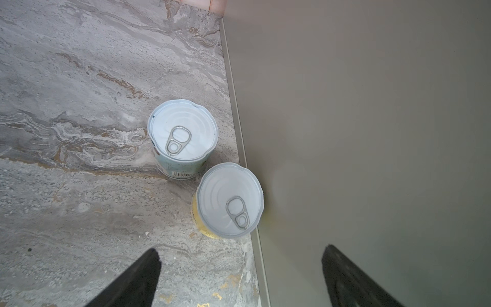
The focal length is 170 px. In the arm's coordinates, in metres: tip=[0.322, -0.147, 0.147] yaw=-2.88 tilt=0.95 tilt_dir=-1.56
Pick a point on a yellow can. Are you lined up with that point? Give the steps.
Yellow can: at (229, 202)
Spot straight below the gripper: (201, 251)
Offset right in the image: about 0.016 m
Offset up in the image: about 0.044 m
Image right, in the arm's axes = (cos(yaw), sin(yaw)) = (cos(-2.88), sin(-2.88)) = (-0.966, -0.259)
Image up, in the arm's axes = (-sin(yaw), cos(yaw)) = (0.259, -0.966)
Move = offset right * image right + offset up * image up = 0.016 * (-0.966, -0.259) + 0.044 * (0.259, -0.966) = (-0.004, -0.047) m
New position = tip + move = (0.322, -0.147) + (-0.004, -0.047) = (0.318, -0.194) m
Length of the move = sqrt((-0.004)^2 + (-0.047)^2) = 0.047 m
Lined up (within 0.02 m)? 0.047 >= 0.02, so no
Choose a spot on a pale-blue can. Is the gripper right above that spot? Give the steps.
Pale-blue can: at (183, 138)
Spot straight below the gripper: (201, 251)
Offset right in the image: about -0.039 m
Offset up in the image: about 0.106 m
Image right, in the arm's axes = (cos(yaw), sin(yaw)) = (cos(-2.88), sin(-2.88)) = (-0.966, -0.259)
Image up, in the arm's axes = (-sin(yaw), cos(yaw)) = (0.259, -0.966)
Move = offset right * image right + offset up * image up = -0.039 * (-0.966, -0.259) + 0.106 * (0.259, -0.966) = (0.065, -0.092) m
New position = tip + move = (0.322, -0.147) + (0.065, -0.092) = (0.387, -0.239) m
Length of the move = sqrt(0.065^2 + (-0.092)^2) = 0.113 m
Lined up (within 0.02 m)? 0.113 >= 0.02, so no
